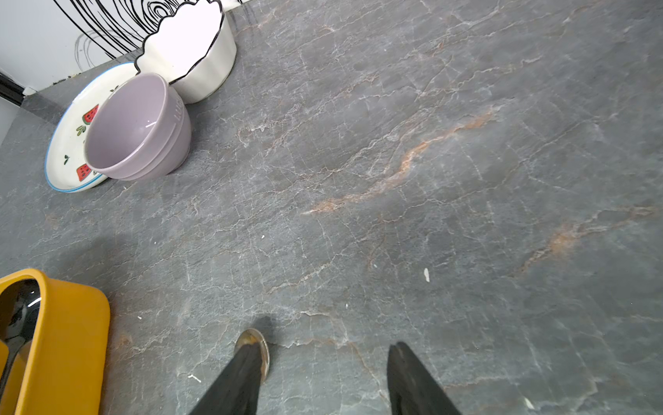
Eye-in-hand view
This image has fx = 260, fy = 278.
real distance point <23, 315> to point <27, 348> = 0.034 metres.
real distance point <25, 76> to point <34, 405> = 0.709 metres.
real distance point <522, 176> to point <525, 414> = 0.139 metres.
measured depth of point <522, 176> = 0.193 metres.
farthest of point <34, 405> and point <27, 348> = Point <27, 348>.
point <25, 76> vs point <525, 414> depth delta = 0.398 metres.
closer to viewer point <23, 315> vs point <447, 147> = Point <447, 147>.
